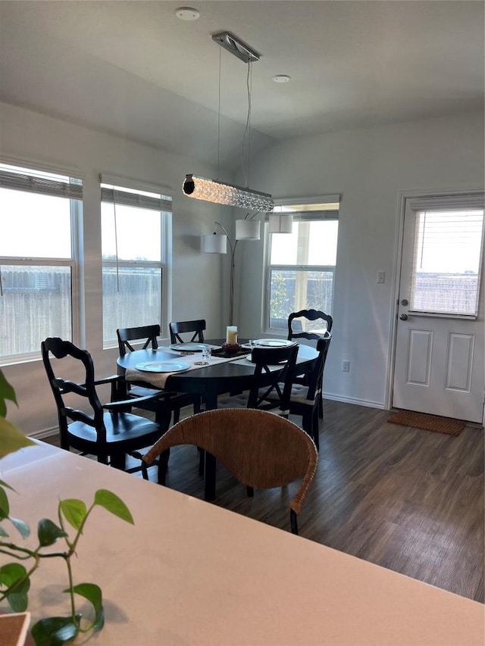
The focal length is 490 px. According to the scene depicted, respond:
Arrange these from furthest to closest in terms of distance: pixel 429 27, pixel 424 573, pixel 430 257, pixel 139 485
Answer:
pixel 430 257
pixel 429 27
pixel 424 573
pixel 139 485

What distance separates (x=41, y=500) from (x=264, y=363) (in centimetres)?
183

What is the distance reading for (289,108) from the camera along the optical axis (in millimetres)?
4246

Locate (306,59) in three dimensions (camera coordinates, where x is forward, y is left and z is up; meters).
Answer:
(3.21, -0.42, 1.74)

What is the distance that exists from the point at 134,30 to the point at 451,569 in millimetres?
3335

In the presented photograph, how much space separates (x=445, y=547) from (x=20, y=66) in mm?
3766

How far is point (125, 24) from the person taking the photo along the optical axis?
2787 millimetres

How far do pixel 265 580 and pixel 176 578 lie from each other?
0.15 metres

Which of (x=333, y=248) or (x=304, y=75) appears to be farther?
(x=333, y=248)

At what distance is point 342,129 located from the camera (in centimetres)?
474

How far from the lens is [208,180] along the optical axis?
10.2 ft

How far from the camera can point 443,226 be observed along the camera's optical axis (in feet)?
14.4

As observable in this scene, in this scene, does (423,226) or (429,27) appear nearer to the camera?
(429,27)

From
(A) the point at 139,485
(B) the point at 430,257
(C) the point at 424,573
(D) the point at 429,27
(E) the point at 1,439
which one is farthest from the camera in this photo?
(B) the point at 430,257

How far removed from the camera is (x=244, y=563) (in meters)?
0.84

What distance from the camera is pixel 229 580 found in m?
0.80

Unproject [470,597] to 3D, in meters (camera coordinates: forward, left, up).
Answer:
(2.07, -0.97, -1.17)

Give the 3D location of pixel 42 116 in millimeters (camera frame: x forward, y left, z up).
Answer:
(3572, 1465, 1518)

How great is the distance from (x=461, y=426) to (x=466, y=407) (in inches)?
8.2

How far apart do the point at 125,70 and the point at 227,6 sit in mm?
1213

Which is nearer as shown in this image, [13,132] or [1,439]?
[1,439]

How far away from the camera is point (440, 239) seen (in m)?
4.41

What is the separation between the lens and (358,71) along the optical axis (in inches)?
133
